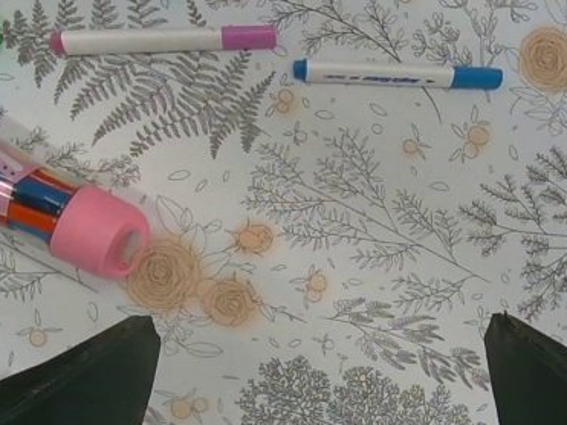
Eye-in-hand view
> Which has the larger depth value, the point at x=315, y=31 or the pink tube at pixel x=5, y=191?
The point at x=315, y=31.
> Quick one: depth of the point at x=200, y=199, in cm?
35.0 centimetres.
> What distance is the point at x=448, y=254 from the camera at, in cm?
35.5 centimetres.
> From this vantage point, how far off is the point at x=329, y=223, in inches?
13.9 inches.
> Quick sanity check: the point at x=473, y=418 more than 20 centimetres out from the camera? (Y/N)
Y.
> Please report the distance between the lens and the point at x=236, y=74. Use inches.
13.9 inches.
